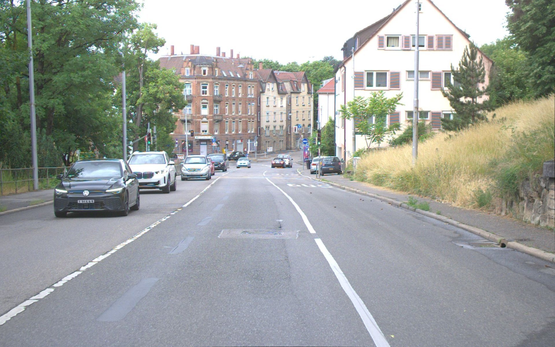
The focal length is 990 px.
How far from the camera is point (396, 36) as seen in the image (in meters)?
72.9

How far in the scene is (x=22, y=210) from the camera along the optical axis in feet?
88.2

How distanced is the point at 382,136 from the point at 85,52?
2356cm

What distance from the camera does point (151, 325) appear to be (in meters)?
8.77

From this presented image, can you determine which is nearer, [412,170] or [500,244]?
[500,244]

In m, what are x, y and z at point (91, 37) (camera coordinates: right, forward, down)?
(-9.36, 50.41, -6.71)

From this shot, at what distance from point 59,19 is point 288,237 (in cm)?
3383

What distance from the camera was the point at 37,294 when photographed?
10667mm

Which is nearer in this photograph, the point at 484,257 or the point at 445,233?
the point at 484,257

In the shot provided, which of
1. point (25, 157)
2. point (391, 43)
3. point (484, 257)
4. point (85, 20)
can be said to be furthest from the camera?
point (391, 43)

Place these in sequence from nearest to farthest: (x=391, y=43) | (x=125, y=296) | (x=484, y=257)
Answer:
(x=125, y=296) < (x=484, y=257) < (x=391, y=43)

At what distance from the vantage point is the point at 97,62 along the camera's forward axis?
1968 inches

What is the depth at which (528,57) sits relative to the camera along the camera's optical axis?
79078 millimetres

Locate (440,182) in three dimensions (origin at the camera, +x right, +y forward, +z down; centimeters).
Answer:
(542, 3255, 41)

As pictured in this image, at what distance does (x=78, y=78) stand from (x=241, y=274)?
1525 inches

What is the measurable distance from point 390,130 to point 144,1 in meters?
19.7

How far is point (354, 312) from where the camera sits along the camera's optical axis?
9497 millimetres

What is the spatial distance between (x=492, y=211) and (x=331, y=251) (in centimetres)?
1019

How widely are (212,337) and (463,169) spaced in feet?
85.4

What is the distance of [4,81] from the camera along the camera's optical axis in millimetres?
36768

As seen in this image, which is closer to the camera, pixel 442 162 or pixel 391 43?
pixel 442 162

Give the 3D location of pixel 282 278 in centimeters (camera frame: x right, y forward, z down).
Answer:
(8, 1217, 132)

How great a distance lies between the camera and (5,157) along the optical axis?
1543 inches
